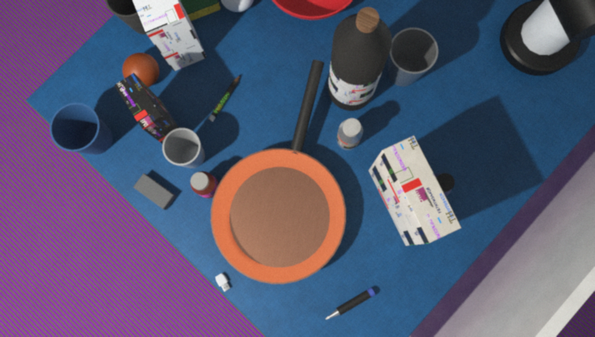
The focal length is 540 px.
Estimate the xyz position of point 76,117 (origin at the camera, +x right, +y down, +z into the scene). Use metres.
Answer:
(-0.403, -0.093, 0.978)

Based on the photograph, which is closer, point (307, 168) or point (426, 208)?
point (426, 208)

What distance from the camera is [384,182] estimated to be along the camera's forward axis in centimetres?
90.7

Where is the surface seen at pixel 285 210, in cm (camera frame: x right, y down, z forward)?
(-2.1, 7.8, 99.1)

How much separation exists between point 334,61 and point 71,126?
1.645 ft

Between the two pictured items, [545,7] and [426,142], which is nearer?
[545,7]

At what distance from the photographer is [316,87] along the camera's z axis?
0.966m

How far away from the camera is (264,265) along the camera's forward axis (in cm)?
97.6

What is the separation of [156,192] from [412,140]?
1.556 feet

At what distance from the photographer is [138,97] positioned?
34.01 inches

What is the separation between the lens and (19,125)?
1.795 meters

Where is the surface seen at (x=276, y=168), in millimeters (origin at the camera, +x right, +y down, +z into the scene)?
(-40, 1, 1004)

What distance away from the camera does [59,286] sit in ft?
5.598

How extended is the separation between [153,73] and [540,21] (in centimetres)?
69.3

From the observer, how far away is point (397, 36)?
93.4 cm

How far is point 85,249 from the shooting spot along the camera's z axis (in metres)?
1.723

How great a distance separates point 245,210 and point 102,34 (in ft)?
1.490

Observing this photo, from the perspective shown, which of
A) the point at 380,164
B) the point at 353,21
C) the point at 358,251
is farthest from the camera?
the point at 358,251

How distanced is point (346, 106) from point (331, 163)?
11.1cm

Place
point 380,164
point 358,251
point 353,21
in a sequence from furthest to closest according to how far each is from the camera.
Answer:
point 358,251, point 380,164, point 353,21

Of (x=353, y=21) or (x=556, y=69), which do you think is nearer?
(x=353, y=21)

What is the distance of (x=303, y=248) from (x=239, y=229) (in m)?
0.122

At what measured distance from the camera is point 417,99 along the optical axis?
40.27 inches
